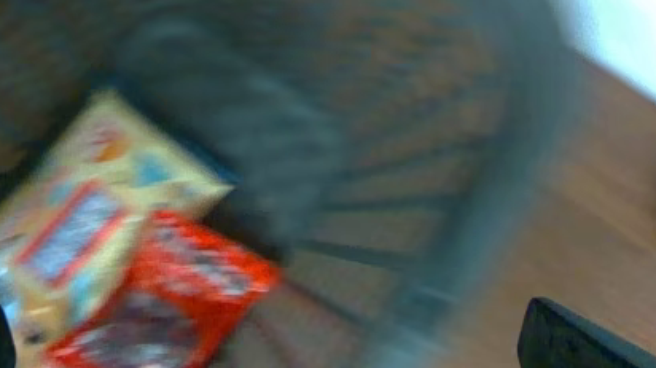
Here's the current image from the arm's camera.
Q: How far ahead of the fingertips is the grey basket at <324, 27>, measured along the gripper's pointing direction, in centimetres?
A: 28.1 centimetres.
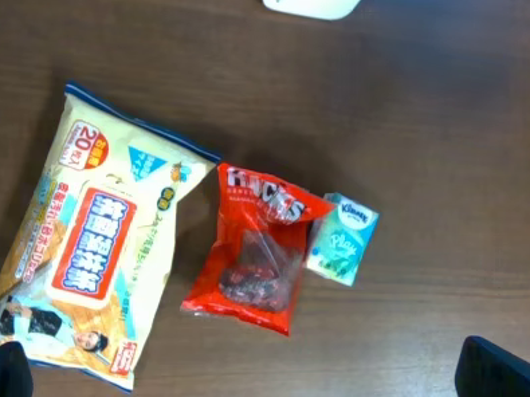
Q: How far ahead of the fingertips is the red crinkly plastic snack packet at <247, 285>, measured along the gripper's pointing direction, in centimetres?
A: 22.7 centimetres.
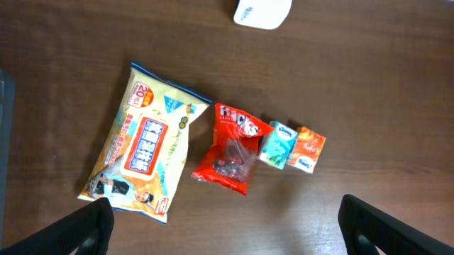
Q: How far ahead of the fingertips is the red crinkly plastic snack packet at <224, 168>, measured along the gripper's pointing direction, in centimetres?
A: 22.8 centimetres.
